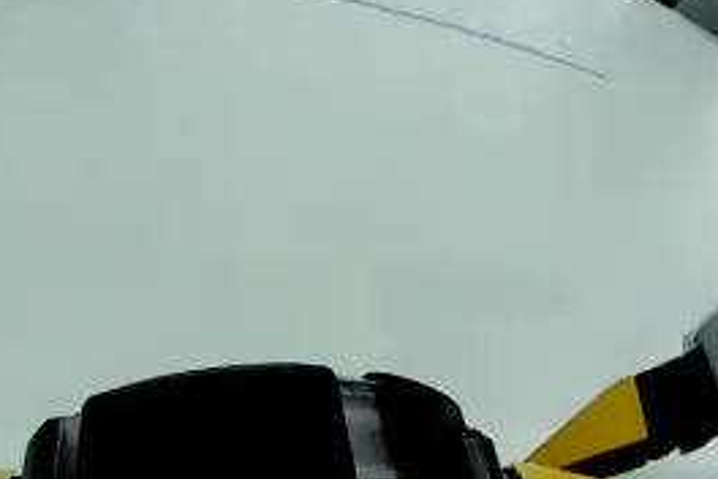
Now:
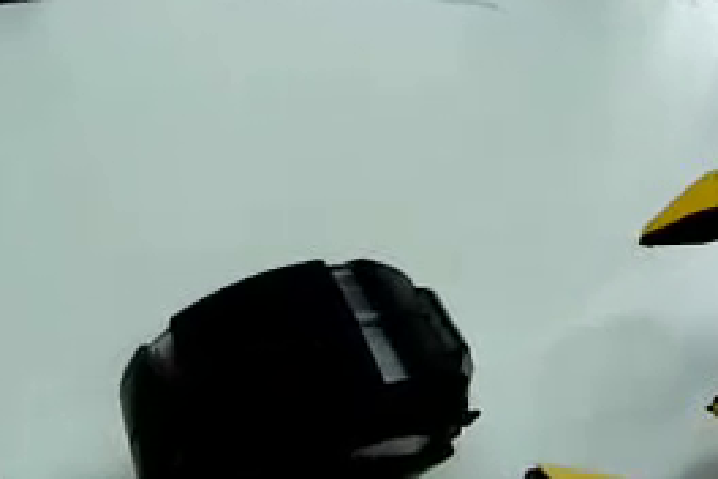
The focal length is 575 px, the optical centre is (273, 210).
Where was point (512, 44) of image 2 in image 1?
[615, 122]
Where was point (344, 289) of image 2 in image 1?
[350, 421]
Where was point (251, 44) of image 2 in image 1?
[335, 63]
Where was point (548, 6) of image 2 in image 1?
[655, 90]
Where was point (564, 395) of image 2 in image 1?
out of view
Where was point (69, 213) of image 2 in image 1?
[77, 206]
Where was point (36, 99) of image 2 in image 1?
[82, 71]
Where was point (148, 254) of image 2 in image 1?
[152, 275]
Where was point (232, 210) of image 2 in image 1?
[266, 245]
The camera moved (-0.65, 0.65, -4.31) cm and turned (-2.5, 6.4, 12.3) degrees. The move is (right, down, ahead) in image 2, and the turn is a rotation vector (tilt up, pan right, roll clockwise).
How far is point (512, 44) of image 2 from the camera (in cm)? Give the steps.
In image 1: (615, 122)
Lens distortion: too large to triangulate
Depth by eye ~ 47.5 cm
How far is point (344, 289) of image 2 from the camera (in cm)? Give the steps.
In image 1: (350, 421)
Lens distortion: too large to triangulate
Depth by eye ~ 12.4 cm
